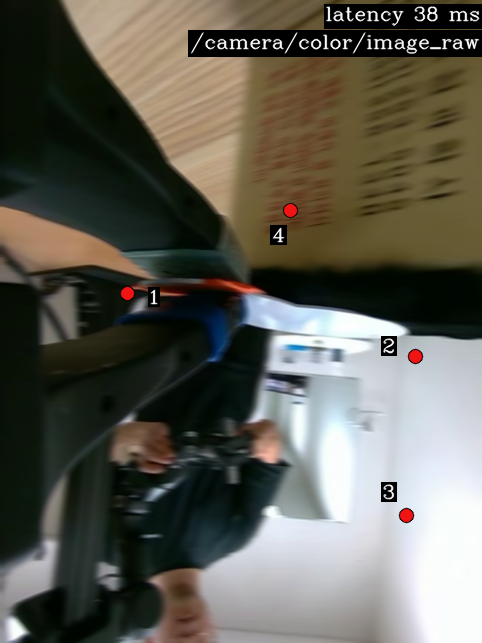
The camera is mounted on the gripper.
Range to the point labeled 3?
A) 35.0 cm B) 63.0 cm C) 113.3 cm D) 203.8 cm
D)
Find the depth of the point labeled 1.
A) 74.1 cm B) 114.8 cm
A)
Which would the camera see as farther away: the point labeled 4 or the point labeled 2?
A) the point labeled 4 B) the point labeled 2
B)
